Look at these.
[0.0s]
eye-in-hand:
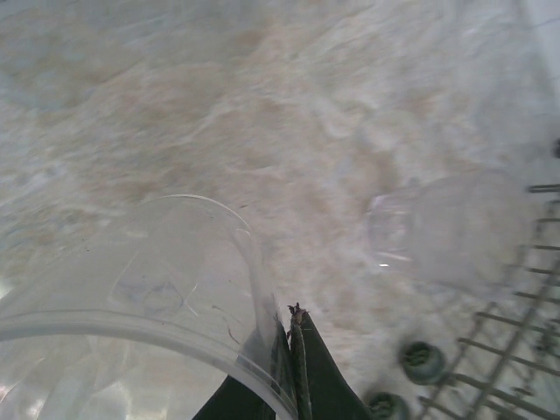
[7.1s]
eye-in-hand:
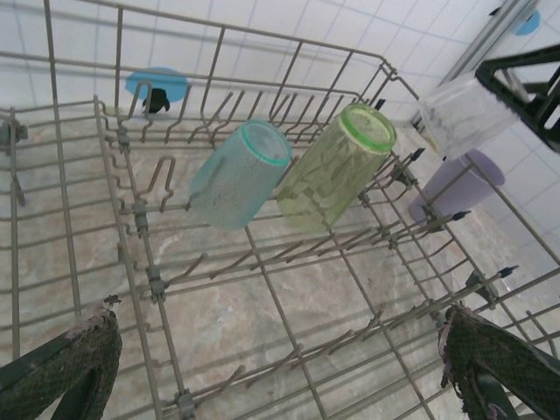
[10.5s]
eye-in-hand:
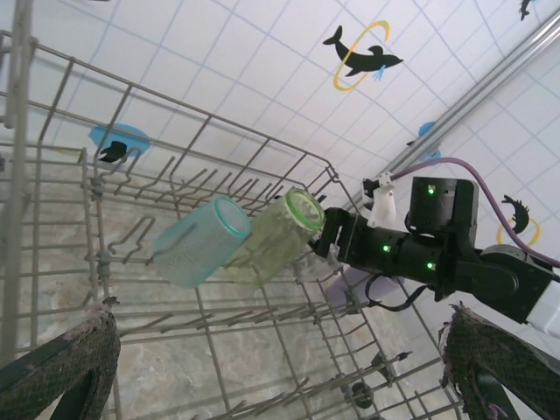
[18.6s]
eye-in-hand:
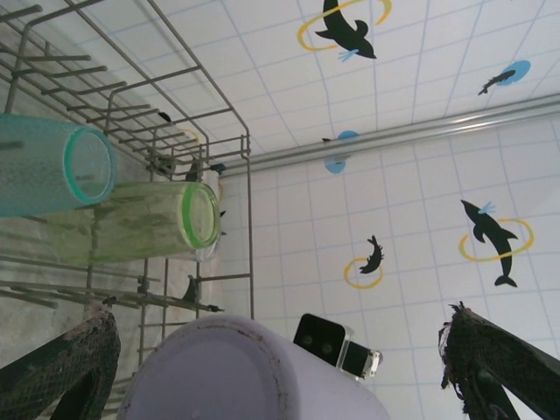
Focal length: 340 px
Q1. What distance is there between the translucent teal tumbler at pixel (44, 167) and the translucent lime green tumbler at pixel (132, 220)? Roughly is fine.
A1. The actual distance between the translucent teal tumbler at pixel (44, 167) and the translucent lime green tumbler at pixel (132, 220) is close to 9 cm.

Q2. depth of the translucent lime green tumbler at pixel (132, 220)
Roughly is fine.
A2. Measured from the camera, the translucent lime green tumbler at pixel (132, 220) is 29 cm away.

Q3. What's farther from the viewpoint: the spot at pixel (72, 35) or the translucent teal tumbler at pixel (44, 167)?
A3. Comparing the translucent teal tumbler at pixel (44, 167) and the spot at pixel (72, 35), the more distant object is the spot at pixel (72, 35).

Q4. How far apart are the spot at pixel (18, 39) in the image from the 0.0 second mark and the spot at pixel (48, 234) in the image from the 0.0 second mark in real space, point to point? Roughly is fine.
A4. A straight line from the spot at pixel (18, 39) in the image from the 0.0 second mark to the spot at pixel (48, 234) in the image from the 0.0 second mark would be 10 cm long.

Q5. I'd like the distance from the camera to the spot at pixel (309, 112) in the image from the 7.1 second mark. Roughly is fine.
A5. The z-distance from the camera to the spot at pixel (309, 112) in the image from the 7.1 second mark is 67 cm.

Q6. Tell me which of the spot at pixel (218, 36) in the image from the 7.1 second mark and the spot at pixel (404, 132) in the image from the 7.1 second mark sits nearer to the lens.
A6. Of the spot at pixel (404, 132) in the image from the 7.1 second mark and the spot at pixel (218, 36) in the image from the 7.1 second mark, the one nearer the lens is the spot at pixel (218, 36) in the image from the 7.1 second mark.

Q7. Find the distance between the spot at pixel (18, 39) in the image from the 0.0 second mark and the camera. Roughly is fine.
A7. The distance from the camera to the spot at pixel (18, 39) in the image from the 0.0 second mark is 17 cm.

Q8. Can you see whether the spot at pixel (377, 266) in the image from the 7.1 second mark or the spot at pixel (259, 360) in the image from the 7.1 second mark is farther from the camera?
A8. Given the spot at pixel (377, 266) in the image from the 7.1 second mark and the spot at pixel (259, 360) in the image from the 7.1 second mark, the farther one from the lens is the spot at pixel (377, 266) in the image from the 7.1 second mark.

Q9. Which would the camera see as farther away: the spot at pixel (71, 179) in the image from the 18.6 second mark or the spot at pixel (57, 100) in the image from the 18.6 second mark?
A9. Between the spot at pixel (71, 179) in the image from the 18.6 second mark and the spot at pixel (57, 100) in the image from the 18.6 second mark, the more distant from the lens is the spot at pixel (57, 100) in the image from the 18.6 second mark.

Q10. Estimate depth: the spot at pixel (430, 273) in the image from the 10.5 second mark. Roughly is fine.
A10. From the lens, the spot at pixel (430, 273) in the image from the 10.5 second mark is about 38 cm away.

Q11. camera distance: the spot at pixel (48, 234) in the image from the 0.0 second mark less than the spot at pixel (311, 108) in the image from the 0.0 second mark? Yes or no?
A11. Yes.

